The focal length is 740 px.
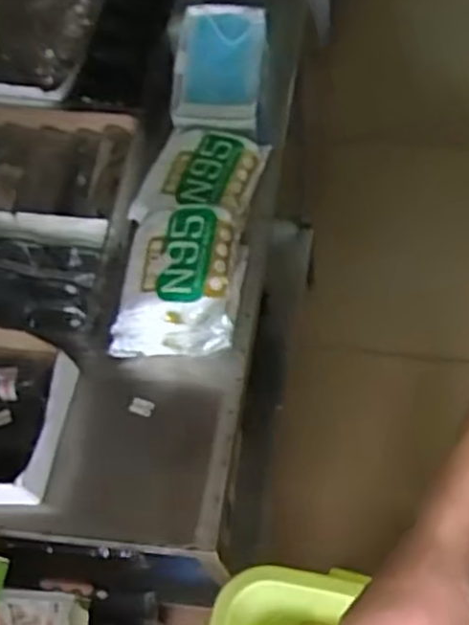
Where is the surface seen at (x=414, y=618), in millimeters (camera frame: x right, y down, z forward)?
(112, 190, 431)

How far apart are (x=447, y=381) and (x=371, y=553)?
44.7 cm

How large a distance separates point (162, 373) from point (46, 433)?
160 mm

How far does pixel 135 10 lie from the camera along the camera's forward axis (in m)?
1.01

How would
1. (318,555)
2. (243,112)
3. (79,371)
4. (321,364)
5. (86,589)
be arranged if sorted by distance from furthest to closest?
(321,364)
(318,555)
(86,589)
(243,112)
(79,371)

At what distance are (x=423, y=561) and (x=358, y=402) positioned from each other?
113.6 cm

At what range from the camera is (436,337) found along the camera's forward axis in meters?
1.73

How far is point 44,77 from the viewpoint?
979mm

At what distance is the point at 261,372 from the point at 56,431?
76.0 centimetres

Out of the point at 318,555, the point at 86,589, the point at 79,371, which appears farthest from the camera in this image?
the point at 318,555

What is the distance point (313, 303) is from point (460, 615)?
1.22m

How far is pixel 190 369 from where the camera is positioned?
84.7 centimetres

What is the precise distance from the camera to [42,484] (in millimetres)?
741

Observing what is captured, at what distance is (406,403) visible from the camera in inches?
62.71

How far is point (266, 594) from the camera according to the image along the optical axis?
851mm

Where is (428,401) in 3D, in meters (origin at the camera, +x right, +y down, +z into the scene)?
(0.431, 0.197, 1.596)

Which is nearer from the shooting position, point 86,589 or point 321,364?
point 86,589

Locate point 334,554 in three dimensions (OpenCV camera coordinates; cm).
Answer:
(19.7, 47.9, 140.3)

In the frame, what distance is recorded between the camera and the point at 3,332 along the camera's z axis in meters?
0.82

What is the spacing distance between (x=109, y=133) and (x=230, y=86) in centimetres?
16.8

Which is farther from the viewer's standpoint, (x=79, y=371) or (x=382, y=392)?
(x=382, y=392)

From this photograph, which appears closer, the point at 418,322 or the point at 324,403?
the point at 324,403

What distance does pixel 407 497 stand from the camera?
149.2cm
